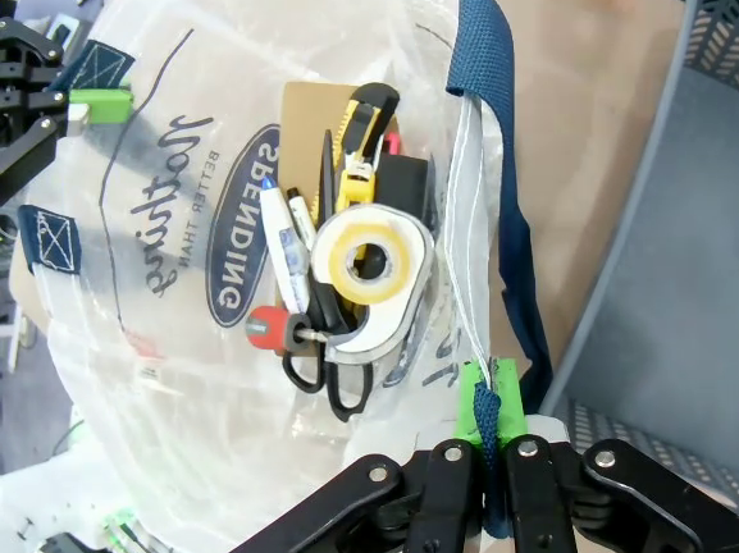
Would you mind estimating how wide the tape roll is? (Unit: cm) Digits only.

3.6

